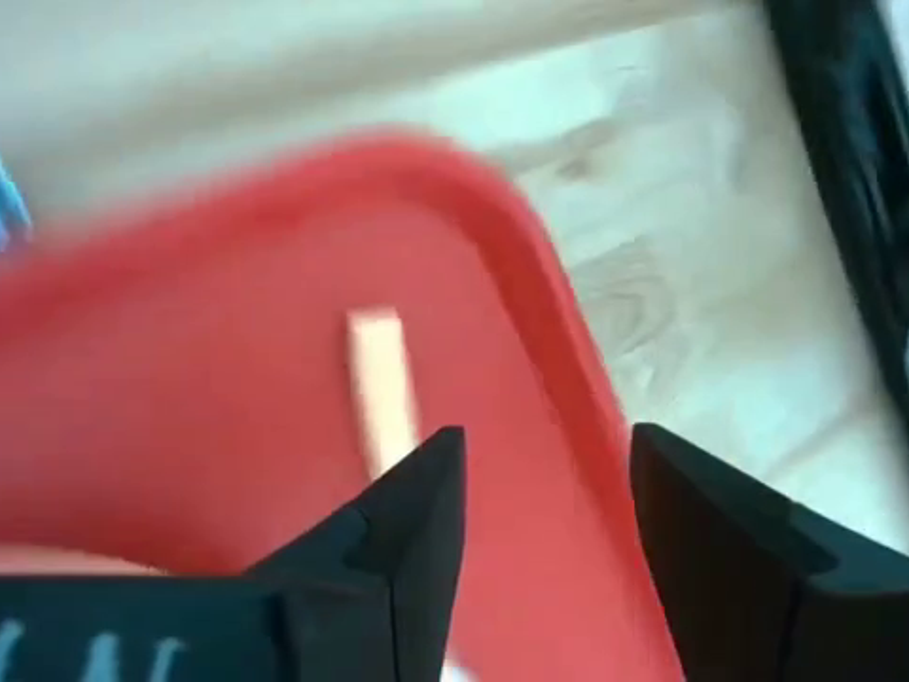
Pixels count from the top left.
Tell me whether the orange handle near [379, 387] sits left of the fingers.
Yes
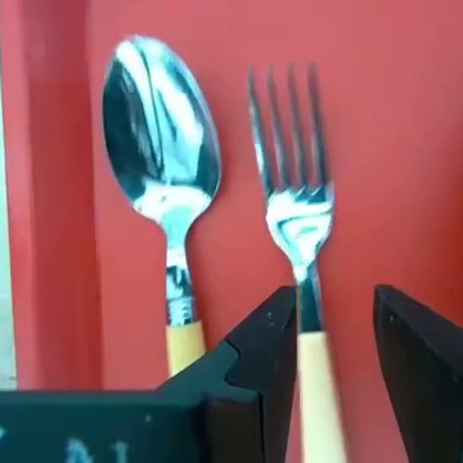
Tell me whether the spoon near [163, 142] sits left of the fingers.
Yes
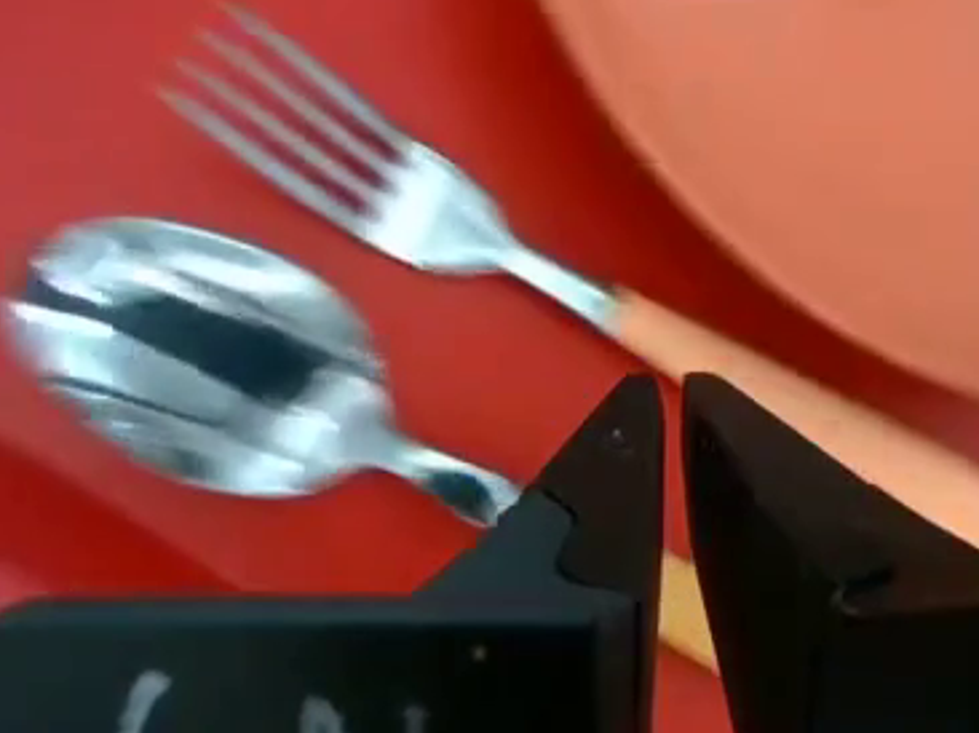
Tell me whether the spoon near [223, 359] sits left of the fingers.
Yes
